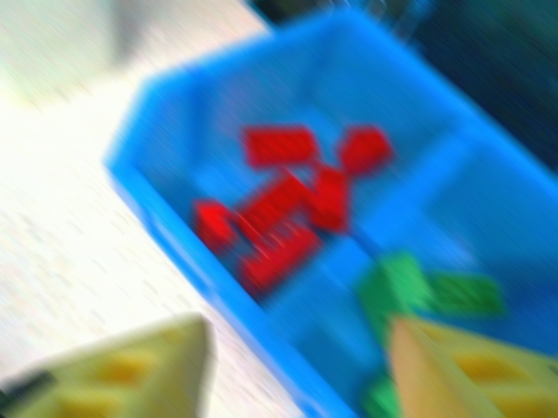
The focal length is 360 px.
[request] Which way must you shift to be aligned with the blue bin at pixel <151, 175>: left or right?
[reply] left
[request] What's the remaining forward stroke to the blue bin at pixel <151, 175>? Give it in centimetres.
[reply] 17.7
